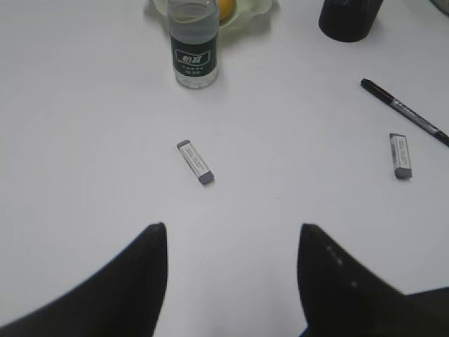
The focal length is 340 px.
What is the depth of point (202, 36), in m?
0.391
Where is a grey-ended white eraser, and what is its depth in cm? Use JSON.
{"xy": [398, 140], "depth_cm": 41.3}
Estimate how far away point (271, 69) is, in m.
0.484
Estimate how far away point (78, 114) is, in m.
0.432
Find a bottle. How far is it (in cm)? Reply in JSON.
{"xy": [192, 17], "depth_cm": 37.2}
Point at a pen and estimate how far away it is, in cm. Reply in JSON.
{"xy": [368, 86], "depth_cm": 46.3}
